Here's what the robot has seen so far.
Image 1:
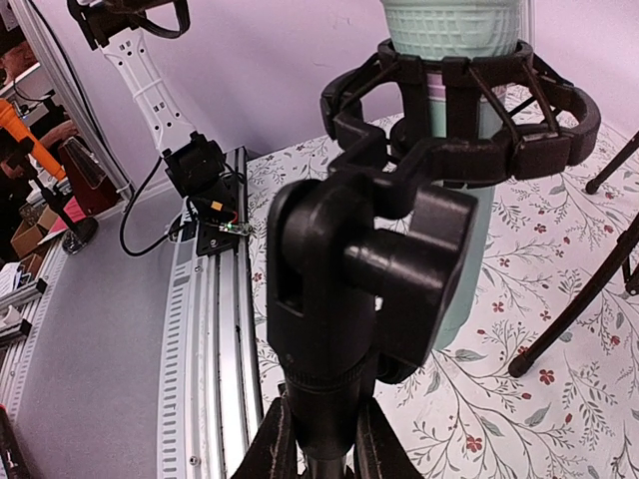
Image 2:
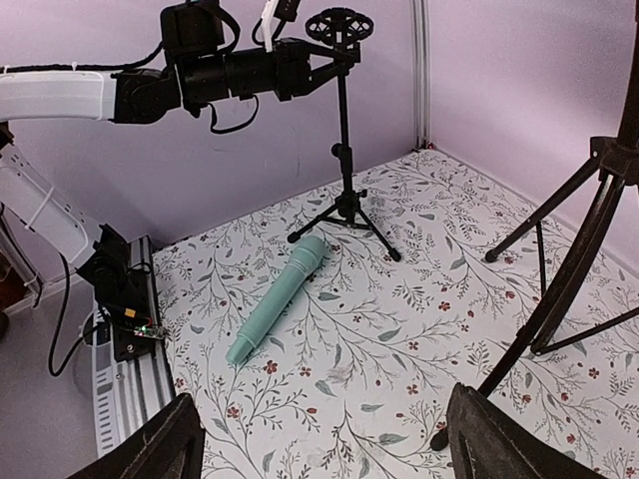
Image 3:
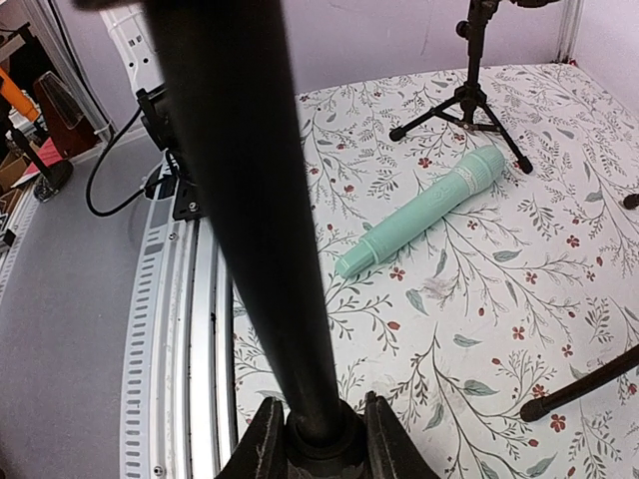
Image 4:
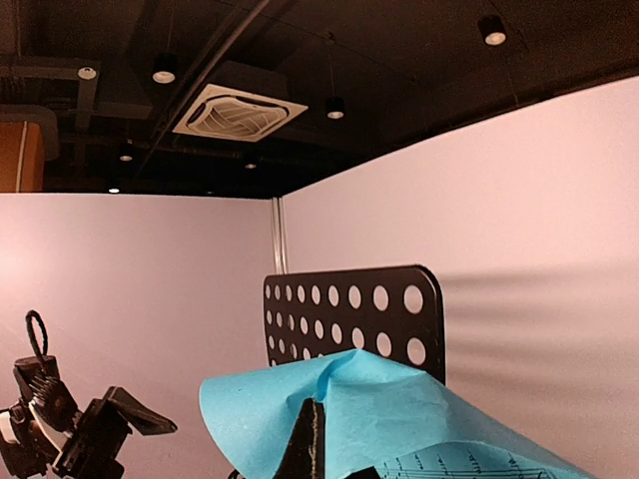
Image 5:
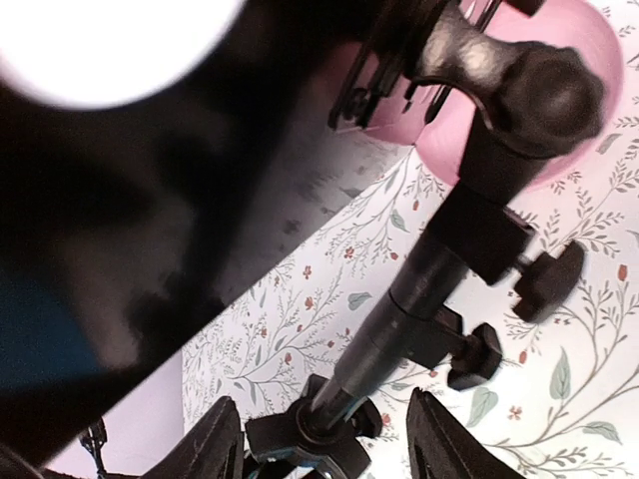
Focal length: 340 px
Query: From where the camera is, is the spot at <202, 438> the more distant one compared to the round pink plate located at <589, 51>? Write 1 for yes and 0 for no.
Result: 0
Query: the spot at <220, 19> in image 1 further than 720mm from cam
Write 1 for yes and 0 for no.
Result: 0
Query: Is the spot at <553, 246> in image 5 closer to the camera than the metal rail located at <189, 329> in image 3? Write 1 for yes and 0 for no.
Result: 1
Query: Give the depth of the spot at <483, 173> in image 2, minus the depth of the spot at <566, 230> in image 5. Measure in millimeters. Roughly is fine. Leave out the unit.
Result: 517
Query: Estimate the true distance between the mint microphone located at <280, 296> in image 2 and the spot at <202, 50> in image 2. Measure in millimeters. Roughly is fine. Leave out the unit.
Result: 331
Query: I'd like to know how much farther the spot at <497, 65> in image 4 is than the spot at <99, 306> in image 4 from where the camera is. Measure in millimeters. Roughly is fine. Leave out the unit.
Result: 2451
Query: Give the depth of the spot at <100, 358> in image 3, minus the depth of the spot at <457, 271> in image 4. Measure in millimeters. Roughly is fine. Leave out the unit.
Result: -310
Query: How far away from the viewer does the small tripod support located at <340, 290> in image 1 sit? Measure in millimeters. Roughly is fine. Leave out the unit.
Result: 57
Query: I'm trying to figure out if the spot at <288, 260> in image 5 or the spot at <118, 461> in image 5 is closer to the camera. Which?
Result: spot at <288, 260> in image 5
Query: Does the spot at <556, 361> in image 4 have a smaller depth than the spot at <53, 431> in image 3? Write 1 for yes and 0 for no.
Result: 0
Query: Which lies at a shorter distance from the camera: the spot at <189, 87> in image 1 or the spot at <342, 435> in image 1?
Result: spot at <342, 435> in image 1
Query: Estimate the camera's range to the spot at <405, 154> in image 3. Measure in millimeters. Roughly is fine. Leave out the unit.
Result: 424
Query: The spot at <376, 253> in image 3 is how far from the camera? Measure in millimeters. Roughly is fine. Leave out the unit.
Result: 317
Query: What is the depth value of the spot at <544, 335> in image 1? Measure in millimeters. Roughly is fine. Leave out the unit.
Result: 239
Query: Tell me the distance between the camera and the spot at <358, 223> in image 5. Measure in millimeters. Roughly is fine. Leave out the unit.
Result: 358
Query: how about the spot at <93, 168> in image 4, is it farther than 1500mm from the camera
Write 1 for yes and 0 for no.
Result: 1
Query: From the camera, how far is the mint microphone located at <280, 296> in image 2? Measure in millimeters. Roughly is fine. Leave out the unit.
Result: 467
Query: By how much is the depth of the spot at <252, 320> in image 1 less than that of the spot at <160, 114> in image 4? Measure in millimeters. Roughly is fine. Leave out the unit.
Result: 2628
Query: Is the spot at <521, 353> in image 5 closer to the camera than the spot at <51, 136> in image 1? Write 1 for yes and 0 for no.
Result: 1
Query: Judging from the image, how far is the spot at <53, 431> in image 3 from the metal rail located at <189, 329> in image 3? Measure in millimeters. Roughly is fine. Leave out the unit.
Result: 232
